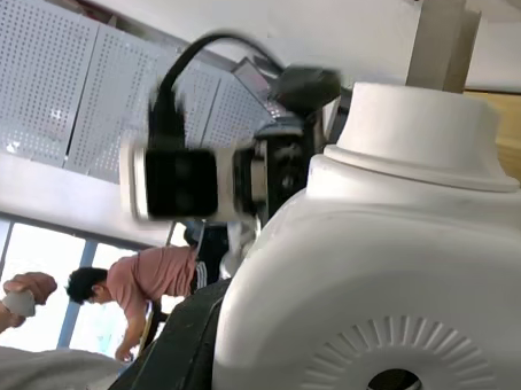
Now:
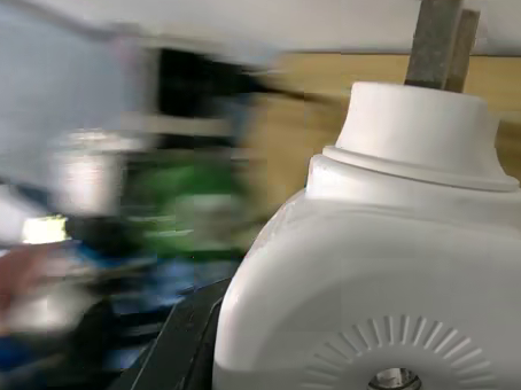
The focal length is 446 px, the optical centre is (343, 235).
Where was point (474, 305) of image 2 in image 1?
moved
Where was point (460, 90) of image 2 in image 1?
on the gripper
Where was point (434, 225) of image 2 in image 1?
moved
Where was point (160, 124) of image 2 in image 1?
hidden
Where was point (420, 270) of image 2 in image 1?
moved
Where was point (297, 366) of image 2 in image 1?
moved
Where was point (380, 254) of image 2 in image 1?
moved
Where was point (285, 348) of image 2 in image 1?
moved
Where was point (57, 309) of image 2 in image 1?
hidden
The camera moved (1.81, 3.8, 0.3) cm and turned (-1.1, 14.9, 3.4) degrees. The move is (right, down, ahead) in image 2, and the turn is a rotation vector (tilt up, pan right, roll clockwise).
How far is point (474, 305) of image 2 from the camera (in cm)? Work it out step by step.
Match in image 1: it moved, so can't triangulate
Estimated depth ≈ 6.3 cm
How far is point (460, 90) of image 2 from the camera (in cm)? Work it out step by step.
Match in image 1: it moves with the camera, so can't triangulate
Estimated depth ≈ 7.6 cm
